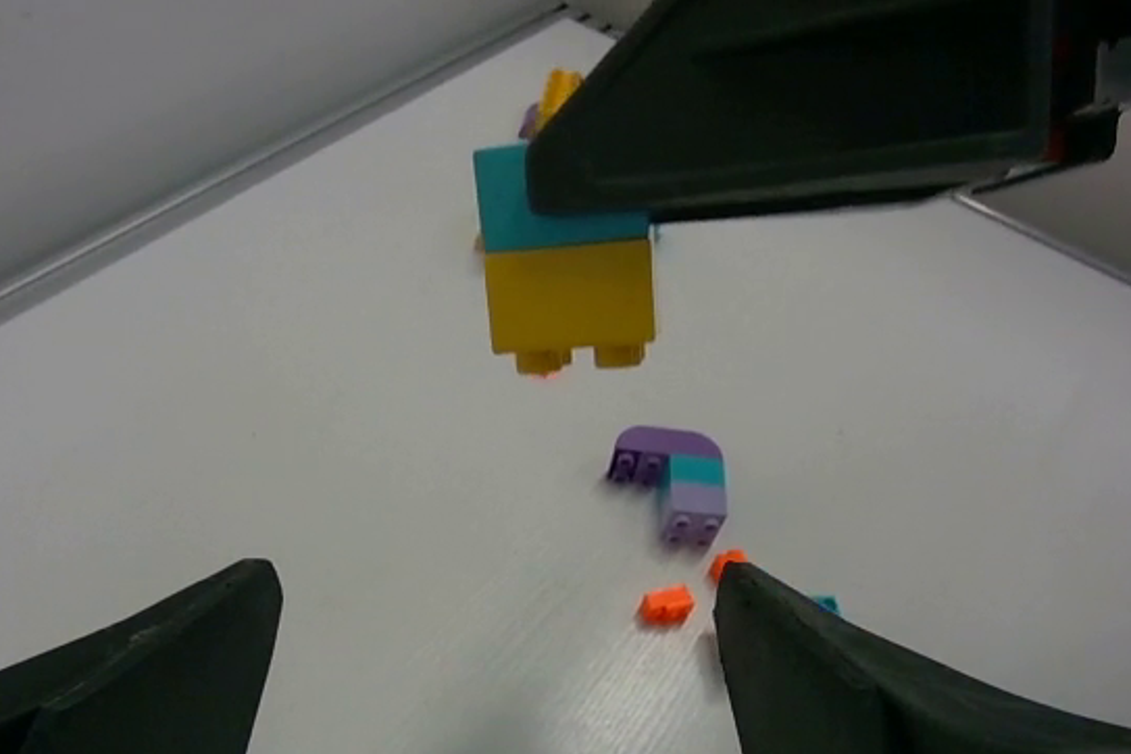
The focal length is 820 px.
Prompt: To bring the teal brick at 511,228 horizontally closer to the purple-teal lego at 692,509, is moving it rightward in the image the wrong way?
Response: no

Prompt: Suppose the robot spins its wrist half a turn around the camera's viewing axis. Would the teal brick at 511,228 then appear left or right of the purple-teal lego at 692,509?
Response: right

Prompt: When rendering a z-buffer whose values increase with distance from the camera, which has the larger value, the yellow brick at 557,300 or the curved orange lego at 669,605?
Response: the curved orange lego

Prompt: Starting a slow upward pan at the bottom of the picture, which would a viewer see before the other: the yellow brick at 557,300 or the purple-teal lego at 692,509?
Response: the purple-teal lego

